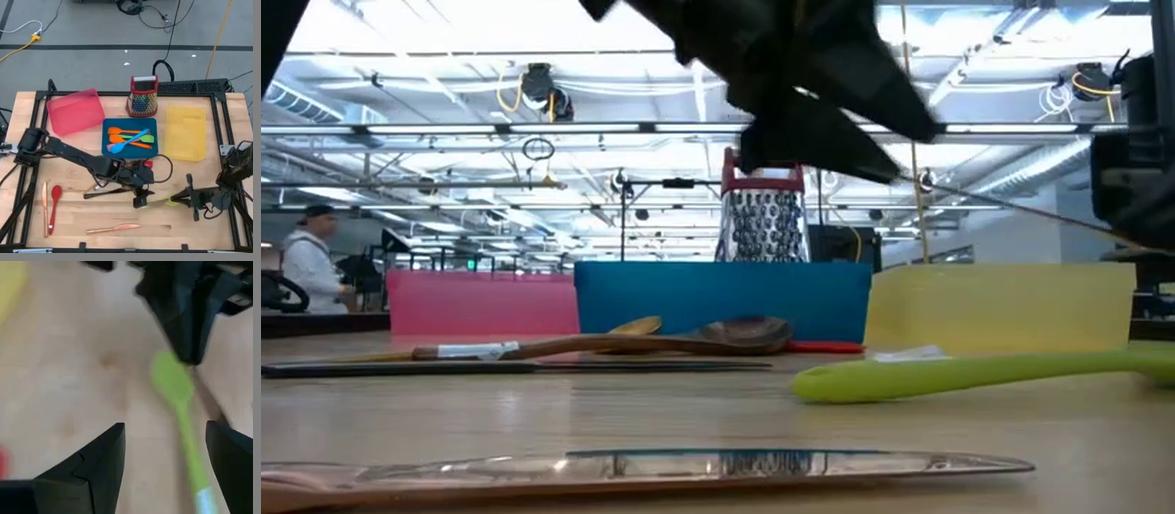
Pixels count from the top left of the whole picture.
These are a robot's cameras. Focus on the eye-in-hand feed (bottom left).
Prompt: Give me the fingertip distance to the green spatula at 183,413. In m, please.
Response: 0.113

